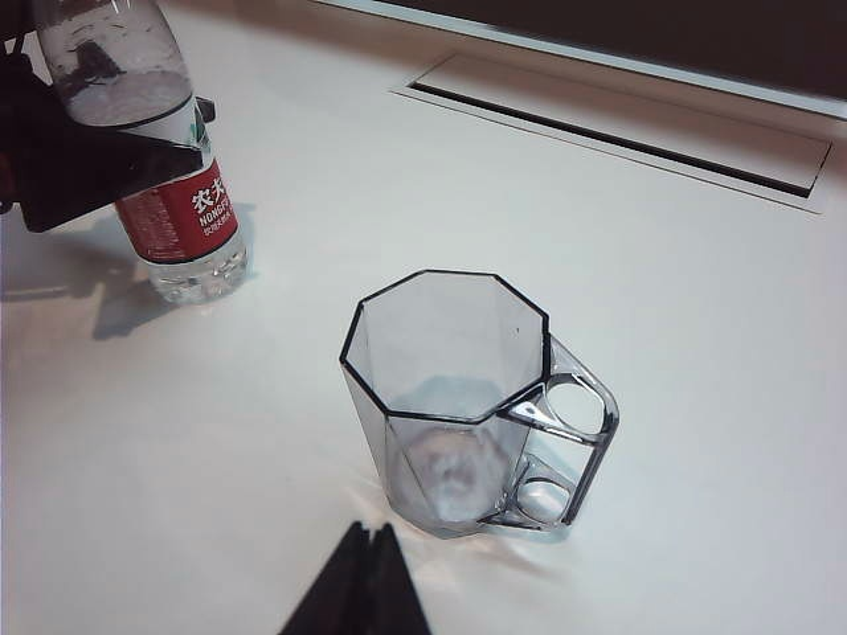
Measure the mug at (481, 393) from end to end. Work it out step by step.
Real span ≈ 12.1 cm
Edge pixels: (439, 270), (527, 526)
Span in pixels = √((527 − 439)² + (526 − 270)²) = 271 px
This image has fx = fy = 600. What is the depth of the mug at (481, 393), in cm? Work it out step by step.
Depth = focal length × real span / span in pixels = 600 × 12.1 / 271 = 26.8 cm
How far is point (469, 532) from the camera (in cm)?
27.3
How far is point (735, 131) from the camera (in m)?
0.514
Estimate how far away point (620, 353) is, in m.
0.348
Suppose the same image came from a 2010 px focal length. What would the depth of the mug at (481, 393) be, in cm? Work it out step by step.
Depth = focal length × real span / span in pixels = 2010 × 12.1 / 271 = 89.7 cm
